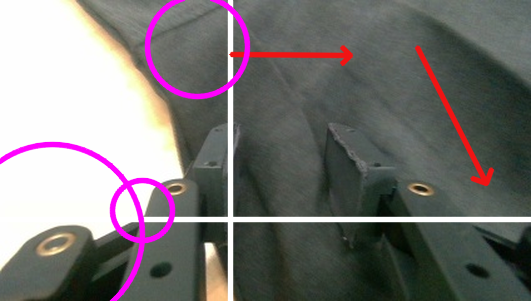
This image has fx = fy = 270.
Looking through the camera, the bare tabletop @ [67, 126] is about 12 centimeters away.
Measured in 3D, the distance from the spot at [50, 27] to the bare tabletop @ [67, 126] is 6 centimeters.
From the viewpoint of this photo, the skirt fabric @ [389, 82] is 13 centimeters away.
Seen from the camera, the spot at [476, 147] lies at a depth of 12 centimeters.
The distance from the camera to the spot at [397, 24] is 15 centimeters.
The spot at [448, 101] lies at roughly 13 centimeters from the camera.
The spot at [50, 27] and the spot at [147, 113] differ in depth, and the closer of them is the spot at [147, 113].
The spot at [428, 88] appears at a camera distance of 13 centimeters.
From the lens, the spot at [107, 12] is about 13 centimeters away.
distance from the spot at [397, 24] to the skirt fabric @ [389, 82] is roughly 4 centimeters
